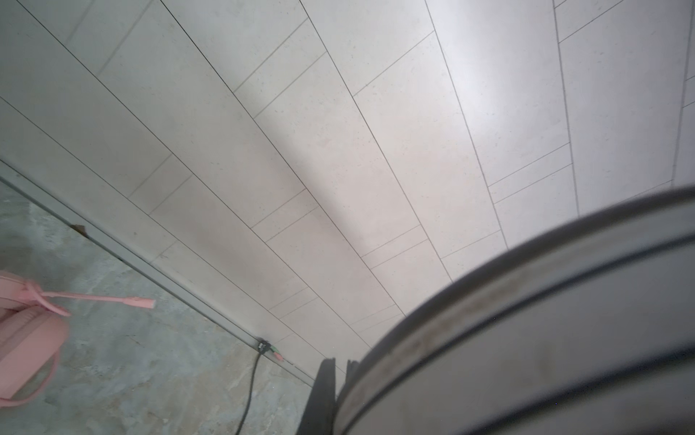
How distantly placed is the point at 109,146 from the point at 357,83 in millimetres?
373

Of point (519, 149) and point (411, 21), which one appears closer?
point (411, 21)

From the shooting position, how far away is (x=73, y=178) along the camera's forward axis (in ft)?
1.26

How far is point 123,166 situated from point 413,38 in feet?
1.49

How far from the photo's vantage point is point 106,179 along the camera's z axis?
1.271 ft

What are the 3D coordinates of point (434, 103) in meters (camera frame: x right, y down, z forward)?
(0.140, -0.169, 0.342)

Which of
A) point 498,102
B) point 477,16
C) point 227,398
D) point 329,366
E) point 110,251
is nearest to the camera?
point 329,366

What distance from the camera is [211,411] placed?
1.413 ft

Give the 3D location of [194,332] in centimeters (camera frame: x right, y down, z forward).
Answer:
(-27.2, 18.2, 47.1)

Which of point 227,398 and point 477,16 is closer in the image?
point 477,16

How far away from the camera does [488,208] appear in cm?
43.4

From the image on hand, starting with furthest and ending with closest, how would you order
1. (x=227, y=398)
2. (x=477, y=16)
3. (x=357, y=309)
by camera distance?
(x=357, y=309) > (x=227, y=398) > (x=477, y=16)

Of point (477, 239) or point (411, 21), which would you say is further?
point (477, 239)

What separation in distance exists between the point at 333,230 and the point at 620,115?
18.14 inches

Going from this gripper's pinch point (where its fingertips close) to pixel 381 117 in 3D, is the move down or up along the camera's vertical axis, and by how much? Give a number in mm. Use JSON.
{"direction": "up", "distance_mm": 204}

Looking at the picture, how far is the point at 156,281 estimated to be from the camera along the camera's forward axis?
0.46m

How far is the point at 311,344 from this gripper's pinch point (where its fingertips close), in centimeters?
59.9

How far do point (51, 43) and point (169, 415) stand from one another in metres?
0.50

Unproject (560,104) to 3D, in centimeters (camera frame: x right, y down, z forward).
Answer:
(32.0, -16.9, 34.6)

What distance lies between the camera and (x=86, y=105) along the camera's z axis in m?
0.33

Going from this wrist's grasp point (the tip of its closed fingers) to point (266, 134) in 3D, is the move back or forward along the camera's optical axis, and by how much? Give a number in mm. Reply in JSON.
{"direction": "forward", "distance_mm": 266}

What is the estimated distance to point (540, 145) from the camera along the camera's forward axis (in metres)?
0.38

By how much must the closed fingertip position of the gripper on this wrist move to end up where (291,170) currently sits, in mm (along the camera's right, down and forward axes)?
(-70, -142, 297)

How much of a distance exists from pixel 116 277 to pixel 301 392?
485 millimetres

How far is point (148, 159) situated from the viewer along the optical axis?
0.37 m

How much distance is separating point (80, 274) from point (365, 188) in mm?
454

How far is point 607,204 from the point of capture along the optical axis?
0.43m
